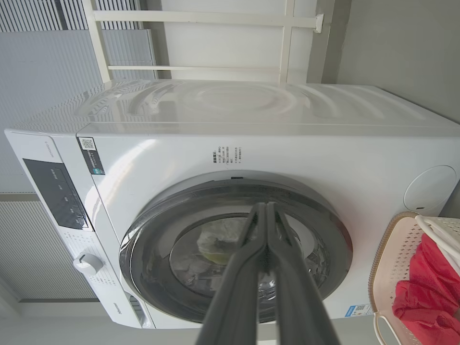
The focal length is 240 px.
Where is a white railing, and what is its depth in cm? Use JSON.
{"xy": [286, 21], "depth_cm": 88.2}
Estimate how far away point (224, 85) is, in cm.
64.5
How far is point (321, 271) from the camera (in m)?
0.49
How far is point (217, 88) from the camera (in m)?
0.61
